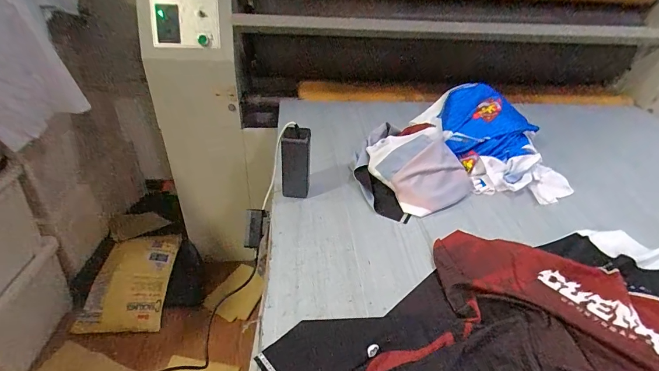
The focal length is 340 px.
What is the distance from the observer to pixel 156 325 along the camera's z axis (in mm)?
1223

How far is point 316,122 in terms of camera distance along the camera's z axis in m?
1.210

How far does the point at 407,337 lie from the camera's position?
440 mm

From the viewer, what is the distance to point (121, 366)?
110.1 cm

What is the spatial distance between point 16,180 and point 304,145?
98.9 centimetres

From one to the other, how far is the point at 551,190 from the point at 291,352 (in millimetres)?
637

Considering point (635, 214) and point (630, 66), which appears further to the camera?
point (630, 66)

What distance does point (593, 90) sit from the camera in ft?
3.960

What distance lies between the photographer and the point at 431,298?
0.494 meters

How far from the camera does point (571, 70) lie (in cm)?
119.9

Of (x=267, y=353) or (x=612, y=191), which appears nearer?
(x=267, y=353)

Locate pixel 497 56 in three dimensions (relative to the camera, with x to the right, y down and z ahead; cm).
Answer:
(58.5, -45.0, 119.4)

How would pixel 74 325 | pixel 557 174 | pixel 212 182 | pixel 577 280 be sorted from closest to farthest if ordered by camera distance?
1. pixel 577 280
2. pixel 557 174
3. pixel 74 325
4. pixel 212 182

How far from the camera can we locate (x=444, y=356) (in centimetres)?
42.0

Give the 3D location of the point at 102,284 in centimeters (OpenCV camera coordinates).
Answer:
(-83.6, 36.6, 126.1)

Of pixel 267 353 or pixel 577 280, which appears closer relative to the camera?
pixel 267 353

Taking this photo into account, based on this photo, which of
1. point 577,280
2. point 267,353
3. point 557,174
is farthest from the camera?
point 557,174

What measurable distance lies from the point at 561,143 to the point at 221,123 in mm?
1087

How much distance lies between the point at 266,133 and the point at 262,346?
918 millimetres

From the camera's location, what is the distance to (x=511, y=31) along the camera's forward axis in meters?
1.147

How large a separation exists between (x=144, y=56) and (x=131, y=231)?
3.066ft

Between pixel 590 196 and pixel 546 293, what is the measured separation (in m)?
0.391

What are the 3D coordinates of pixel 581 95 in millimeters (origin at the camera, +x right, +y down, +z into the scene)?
(902, -322, 1225)
